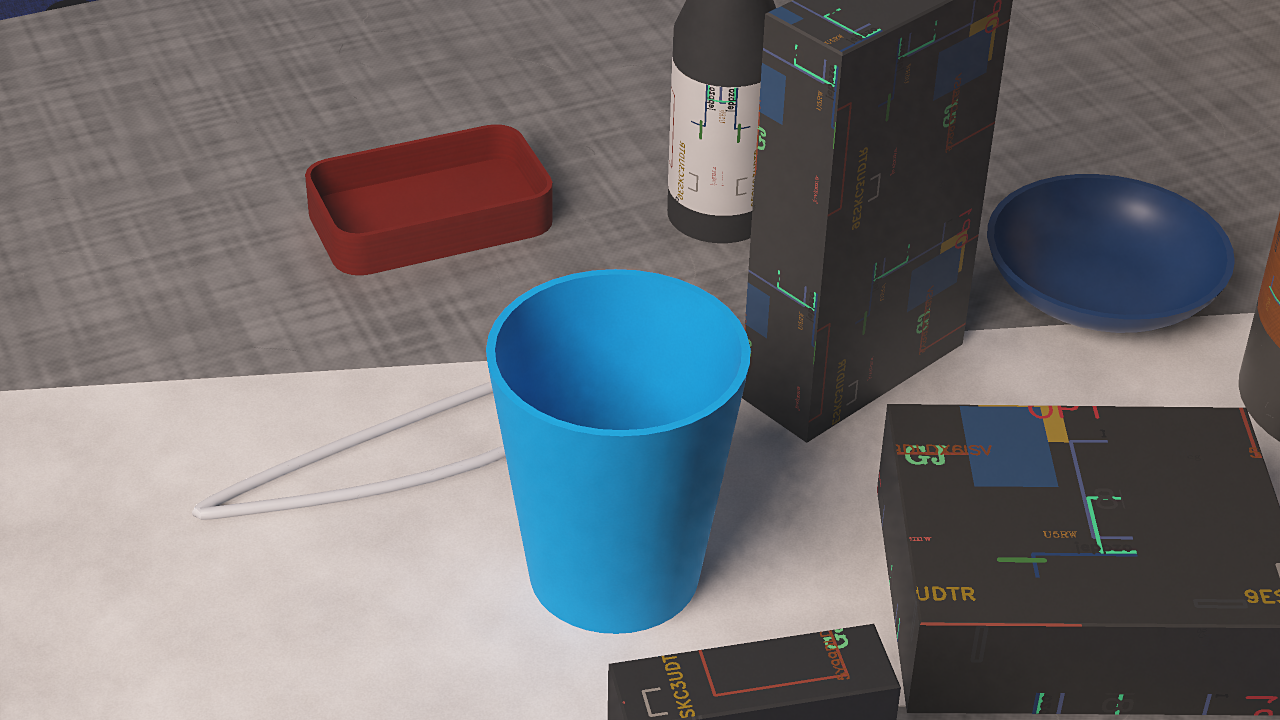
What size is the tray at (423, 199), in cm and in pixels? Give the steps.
Physical size ≈ 10.6 cm
Endpoints: (313, 223), (548, 174)
Apparent size = √((548 − 313)² + (223 − 174)²) = 240 px
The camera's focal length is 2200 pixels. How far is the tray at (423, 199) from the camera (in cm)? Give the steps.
Distance = focal length × physical size ÷ apparent size = 2200 × 10.6 ÷ 240 = 97.2 cm
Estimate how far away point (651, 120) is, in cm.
104.2
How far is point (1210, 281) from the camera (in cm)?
92.6
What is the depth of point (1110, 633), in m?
0.732
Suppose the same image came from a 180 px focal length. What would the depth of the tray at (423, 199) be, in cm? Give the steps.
Distance = focal length × physical size ÷ apparent size = 180 × 10.6 ÷ 240 = 8.0 cm
